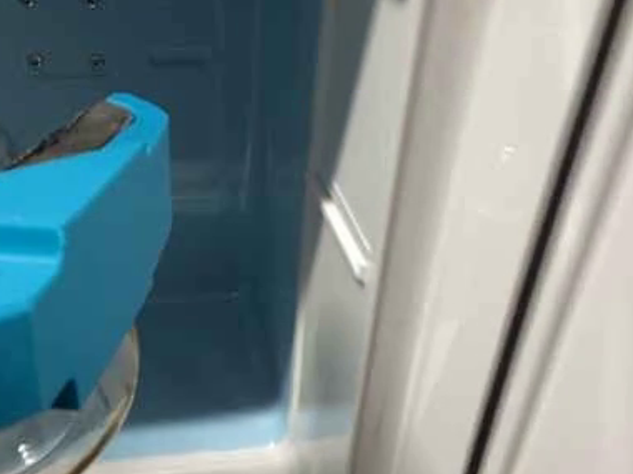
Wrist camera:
Give the 3D distance separating the spot at 82,42 and the spot at 522,454. Answer in centimeters.
=> 29.3 centimeters.
How far from the camera would you say the spot at 625,300 is? Answer in centimeters.
=> 16.9 centimeters.
What's farther from the viewpoint: the spot at 393,288 or the spot at 67,0?
=> The spot at 67,0.
How much distance separates the camera from the spot at 82,42? Answer in centimeters.
=> 37.3 centimeters.
Not the pixel distance, the real one: how far is the spot at 337,293 from the spot at 625,300? Answer in centimeters.
=> 11.2 centimeters.
The spot at 337,293: more than 21 centimeters from the lens or not? True or false?
=> True.
